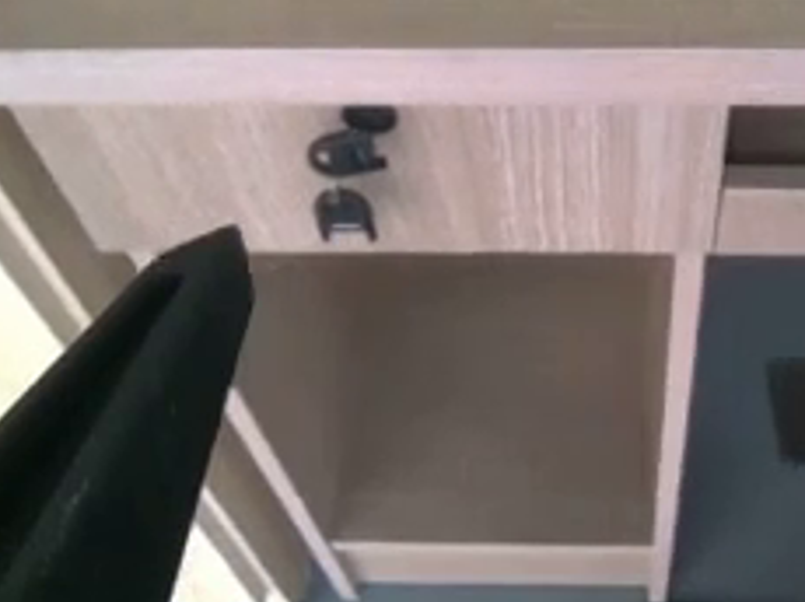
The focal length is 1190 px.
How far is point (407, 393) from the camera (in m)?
1.063
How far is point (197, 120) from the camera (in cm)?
49.8
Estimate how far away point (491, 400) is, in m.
1.059
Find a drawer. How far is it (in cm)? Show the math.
Location: (509, 180)
Edges: (54, 178), (719, 178)
Span in pixels = 719 - 54 = 665 px
Physical span ≈ 29.9 cm
Distance from the camera = focal length · physical span / span in pixels = 1190 · 29.9 / 665 = 53.5 cm
